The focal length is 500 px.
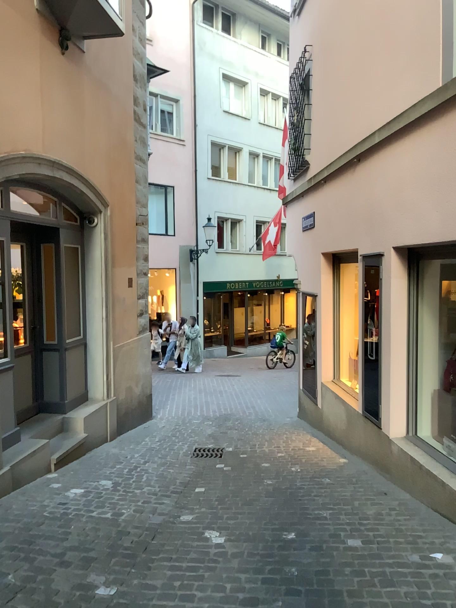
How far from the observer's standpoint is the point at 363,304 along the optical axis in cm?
498

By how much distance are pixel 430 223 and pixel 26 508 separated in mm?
3740

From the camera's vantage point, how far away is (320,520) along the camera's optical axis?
3635mm

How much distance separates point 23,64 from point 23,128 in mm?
577

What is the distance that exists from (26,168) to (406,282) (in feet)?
11.6

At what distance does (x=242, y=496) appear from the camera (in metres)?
4.20

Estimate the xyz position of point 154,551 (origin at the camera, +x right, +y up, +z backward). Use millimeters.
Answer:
(-457, -1598, -3174)

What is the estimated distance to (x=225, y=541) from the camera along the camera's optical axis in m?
3.31

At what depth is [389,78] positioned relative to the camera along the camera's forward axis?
447cm

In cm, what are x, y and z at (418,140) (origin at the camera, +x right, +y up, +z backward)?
(151, 124, -397)

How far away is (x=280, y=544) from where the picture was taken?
3256 mm

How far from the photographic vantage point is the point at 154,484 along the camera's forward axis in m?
4.51

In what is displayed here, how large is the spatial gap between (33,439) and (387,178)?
4104 millimetres

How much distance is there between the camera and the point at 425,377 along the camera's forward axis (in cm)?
458

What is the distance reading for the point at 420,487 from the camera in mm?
3988

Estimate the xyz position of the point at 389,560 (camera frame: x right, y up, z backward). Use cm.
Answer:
(96, -155, -296)

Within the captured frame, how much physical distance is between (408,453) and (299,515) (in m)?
1.13
